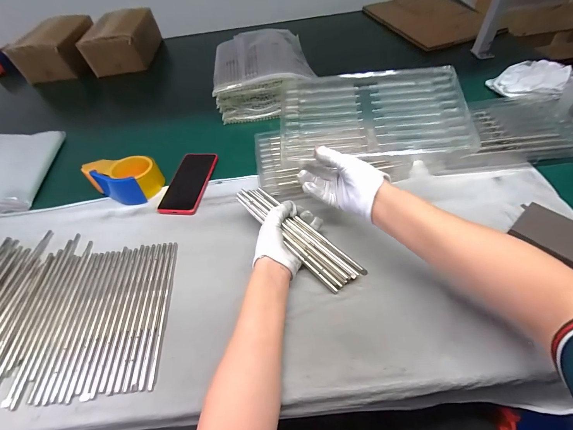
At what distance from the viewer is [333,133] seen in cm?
42.8

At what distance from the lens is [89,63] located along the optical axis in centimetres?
82.7

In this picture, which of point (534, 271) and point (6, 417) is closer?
point (534, 271)

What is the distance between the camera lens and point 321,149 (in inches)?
15.12

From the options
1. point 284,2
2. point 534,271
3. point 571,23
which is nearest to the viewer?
point 534,271

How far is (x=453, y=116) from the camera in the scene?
40.6 cm

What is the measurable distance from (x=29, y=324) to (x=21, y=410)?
0.383 feet

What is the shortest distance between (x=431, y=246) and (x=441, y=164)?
0.262m

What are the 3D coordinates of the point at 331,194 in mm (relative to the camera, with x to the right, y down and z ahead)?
(69, -31, 409)

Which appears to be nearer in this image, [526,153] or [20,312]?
[20,312]

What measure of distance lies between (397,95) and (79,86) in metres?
0.998

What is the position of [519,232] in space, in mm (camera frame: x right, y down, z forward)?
(340, 25, 394)

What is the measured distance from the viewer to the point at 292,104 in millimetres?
455

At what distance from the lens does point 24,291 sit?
0.430 m

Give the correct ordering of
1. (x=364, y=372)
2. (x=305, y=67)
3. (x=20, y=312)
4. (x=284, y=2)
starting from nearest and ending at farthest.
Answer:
(x=364, y=372), (x=20, y=312), (x=305, y=67), (x=284, y=2)

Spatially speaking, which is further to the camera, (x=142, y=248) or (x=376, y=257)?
(x=142, y=248)

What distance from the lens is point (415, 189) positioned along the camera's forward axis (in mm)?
482

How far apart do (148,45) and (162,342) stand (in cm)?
91.8

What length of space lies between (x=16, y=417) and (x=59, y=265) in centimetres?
21.5

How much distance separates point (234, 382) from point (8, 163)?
0.659 metres

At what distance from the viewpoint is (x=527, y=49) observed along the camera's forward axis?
147.9 cm

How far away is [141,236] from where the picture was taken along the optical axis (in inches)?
19.08

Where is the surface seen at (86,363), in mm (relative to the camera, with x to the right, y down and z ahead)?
(-265, 196, 357)
